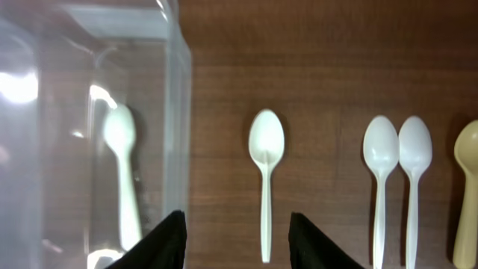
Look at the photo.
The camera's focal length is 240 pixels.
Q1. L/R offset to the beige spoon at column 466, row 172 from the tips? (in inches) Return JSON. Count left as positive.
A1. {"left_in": -9.5}

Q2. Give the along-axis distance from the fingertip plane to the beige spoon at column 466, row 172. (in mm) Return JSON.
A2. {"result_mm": 143}

